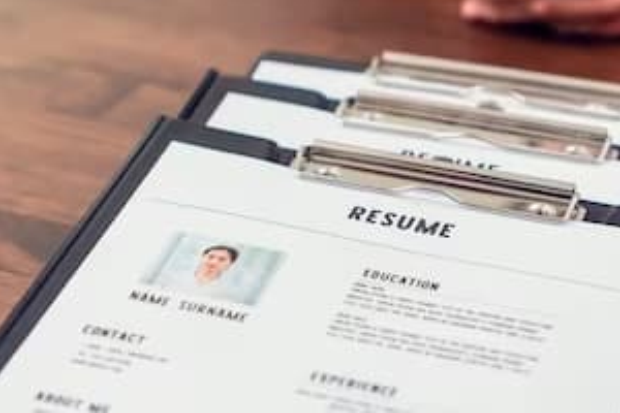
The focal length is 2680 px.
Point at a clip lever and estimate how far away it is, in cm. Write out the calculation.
Pixel: (441, 180)
Opposite edges: (296, 157), (583, 209)
Apparent span = √((583 - 296)² + (209 - 157)²) = 292 px
Physical span ≈ 11.4 cm
Depth = focal length × physical span / apparent span = 2680 × 11.4 / 292 = 104.6 cm
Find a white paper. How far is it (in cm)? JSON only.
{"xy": [476, 155], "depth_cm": 107.7}
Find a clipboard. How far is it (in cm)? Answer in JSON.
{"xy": [507, 137], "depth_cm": 109.2}
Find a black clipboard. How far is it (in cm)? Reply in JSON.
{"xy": [313, 100], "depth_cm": 112.0}
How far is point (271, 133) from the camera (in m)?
1.089
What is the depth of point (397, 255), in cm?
100.6
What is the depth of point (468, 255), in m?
1.006
